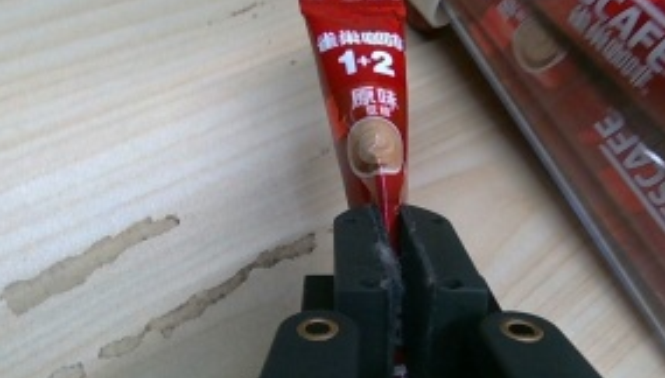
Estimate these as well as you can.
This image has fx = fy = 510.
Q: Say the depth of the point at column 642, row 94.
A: around 11.2 centimeters
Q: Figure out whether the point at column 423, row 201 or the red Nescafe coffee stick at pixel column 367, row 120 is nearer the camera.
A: the red Nescafe coffee stick at pixel column 367, row 120
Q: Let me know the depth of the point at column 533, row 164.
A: around 16.3 centimeters
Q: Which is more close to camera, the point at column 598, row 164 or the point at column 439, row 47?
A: the point at column 598, row 164
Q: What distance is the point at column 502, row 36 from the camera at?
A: around 13.7 centimeters
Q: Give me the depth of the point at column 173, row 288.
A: around 12.9 centimeters
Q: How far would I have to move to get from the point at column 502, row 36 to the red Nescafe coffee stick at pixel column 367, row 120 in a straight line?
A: around 6.1 centimeters
